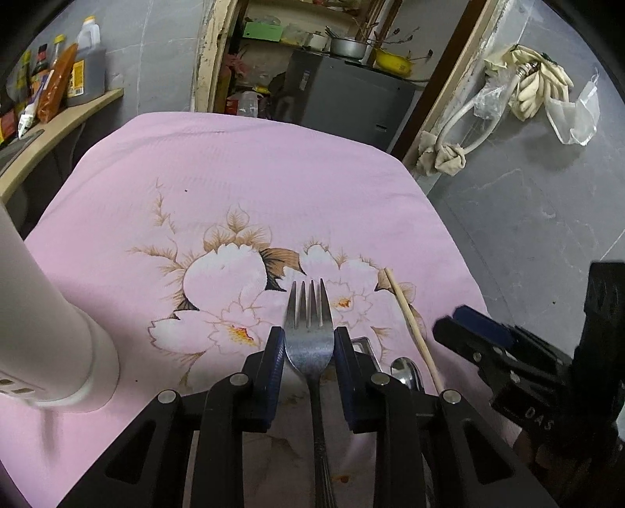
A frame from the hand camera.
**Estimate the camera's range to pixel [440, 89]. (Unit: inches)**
20.8

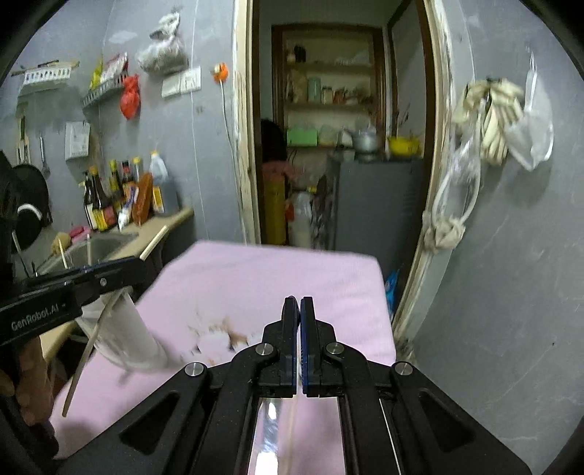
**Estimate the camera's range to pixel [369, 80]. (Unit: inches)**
59.2

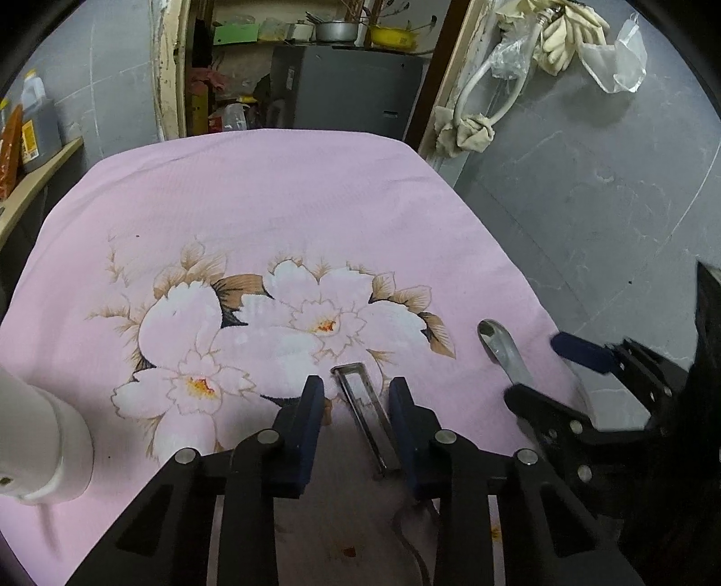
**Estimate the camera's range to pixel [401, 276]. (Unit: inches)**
7.1

